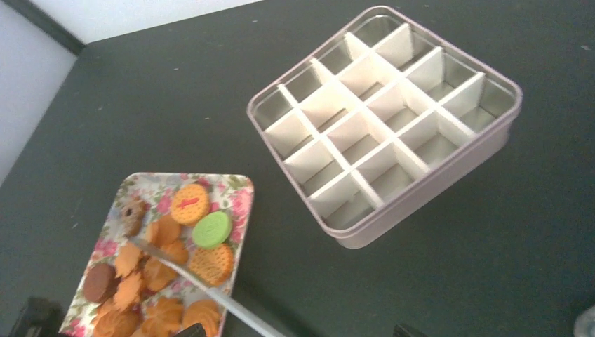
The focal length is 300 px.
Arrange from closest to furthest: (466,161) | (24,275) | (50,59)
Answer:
(466,161) < (24,275) < (50,59)

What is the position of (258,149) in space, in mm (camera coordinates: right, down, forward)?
(-43, -23, 367)

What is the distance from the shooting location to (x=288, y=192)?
0.33 m

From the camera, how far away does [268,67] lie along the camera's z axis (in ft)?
1.39

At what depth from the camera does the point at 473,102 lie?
27.4 cm

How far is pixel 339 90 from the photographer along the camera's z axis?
0.984ft

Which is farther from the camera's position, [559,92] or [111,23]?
[111,23]

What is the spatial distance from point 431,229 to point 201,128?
31.5cm

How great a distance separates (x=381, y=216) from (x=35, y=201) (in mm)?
574

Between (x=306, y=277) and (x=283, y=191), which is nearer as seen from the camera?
(x=306, y=277)

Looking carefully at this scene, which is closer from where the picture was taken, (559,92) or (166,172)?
(559,92)

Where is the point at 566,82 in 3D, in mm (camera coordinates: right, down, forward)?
(241, -77, 266)

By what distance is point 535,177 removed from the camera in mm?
244

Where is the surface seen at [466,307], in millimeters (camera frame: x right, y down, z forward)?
(130, 103, 226)

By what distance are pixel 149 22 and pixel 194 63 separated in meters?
0.23

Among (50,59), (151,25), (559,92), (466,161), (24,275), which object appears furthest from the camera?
(50,59)

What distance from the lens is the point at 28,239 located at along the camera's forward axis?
469 millimetres

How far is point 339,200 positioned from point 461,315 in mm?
128

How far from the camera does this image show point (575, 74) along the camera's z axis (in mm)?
266

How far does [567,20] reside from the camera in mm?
289

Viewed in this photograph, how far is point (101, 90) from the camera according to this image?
1.909 feet

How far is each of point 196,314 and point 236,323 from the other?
4.1 cm

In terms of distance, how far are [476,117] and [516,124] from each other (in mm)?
32
